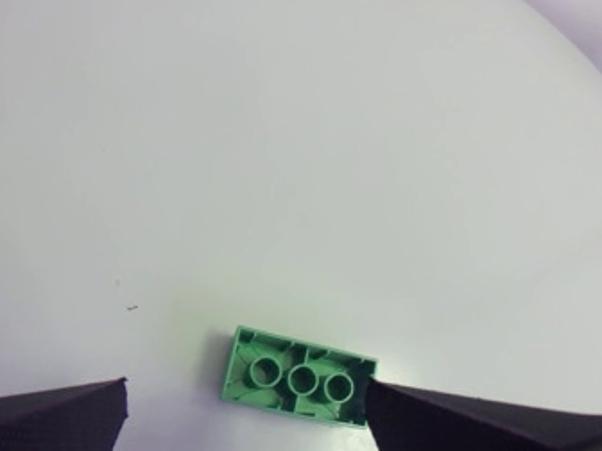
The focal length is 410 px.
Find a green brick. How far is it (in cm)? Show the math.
Position in the image: (296, 378)
Edges: (291, 414), (308, 342)
Span in the image = sqrt((308 - 291)^2 + (414 - 342)^2) = 74 px
Real span ≈ 3.1 cm
Distance = focal length * real span / span in the image = 410 * 3.1 / 74 = 17.2 cm
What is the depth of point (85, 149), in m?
0.21
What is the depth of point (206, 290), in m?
0.19
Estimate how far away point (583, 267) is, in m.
0.24
